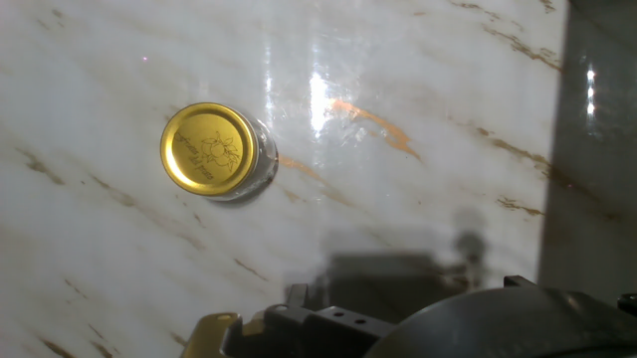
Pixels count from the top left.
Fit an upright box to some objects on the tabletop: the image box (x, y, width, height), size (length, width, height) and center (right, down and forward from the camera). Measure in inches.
1. jar with gold lid: [160, 103, 118, 98]; [3.1, 2.7, 3.6]; [-3.0, -0.8, 15.1] in

